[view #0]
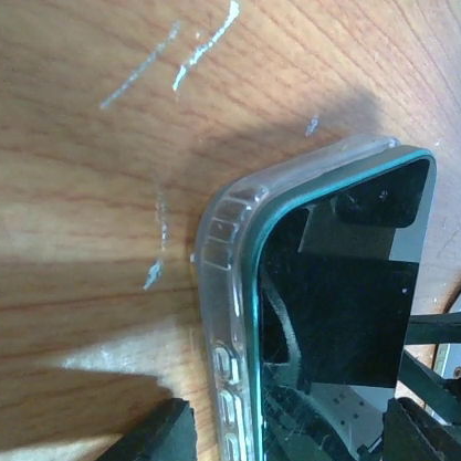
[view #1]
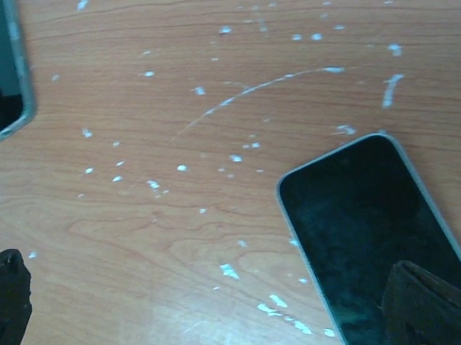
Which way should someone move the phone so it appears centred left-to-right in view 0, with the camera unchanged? Left
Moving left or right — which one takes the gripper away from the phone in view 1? Left
